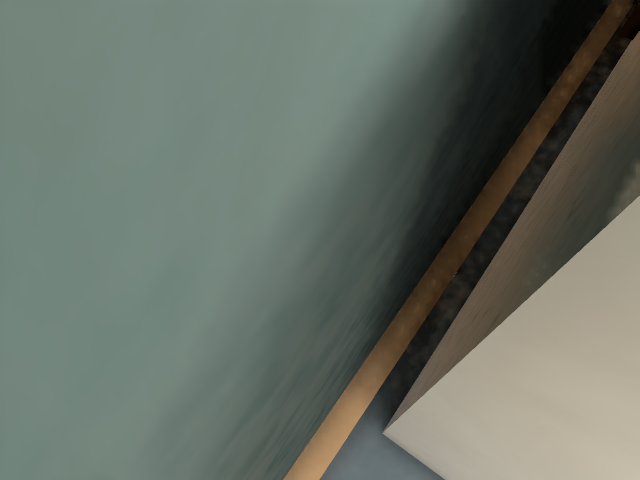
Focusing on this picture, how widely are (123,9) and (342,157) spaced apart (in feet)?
0.405

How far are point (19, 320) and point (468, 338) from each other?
54.4cm

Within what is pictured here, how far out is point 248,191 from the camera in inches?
5.46

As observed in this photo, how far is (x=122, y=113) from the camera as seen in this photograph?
83 mm

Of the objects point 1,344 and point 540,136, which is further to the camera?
point 540,136

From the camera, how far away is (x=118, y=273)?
10.8cm

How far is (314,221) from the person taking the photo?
0.206 metres

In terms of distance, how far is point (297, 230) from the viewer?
19.4cm

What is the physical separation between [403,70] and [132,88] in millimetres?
132

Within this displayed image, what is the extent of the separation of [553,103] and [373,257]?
1113mm

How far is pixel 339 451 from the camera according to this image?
104.1cm

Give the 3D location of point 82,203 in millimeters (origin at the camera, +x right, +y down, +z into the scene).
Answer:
(-37, -6, 87)

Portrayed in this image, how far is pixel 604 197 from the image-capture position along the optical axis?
1.061ft

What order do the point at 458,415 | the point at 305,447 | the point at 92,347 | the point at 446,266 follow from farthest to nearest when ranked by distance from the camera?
the point at 446,266 > the point at 305,447 > the point at 458,415 > the point at 92,347

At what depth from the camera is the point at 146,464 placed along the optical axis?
7.75 inches

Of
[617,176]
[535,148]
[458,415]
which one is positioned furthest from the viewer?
[535,148]

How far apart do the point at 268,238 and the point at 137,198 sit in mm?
75

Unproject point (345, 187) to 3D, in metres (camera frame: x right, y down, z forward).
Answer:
(0.010, -0.021, 0.216)

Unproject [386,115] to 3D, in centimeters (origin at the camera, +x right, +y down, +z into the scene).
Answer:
(2.5, -4.7, 20.8)

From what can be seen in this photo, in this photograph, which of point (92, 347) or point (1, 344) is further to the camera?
point (92, 347)

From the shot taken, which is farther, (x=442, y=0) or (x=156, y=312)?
(x=442, y=0)

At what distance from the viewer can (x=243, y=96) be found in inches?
4.35

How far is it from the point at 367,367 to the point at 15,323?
3.207 ft
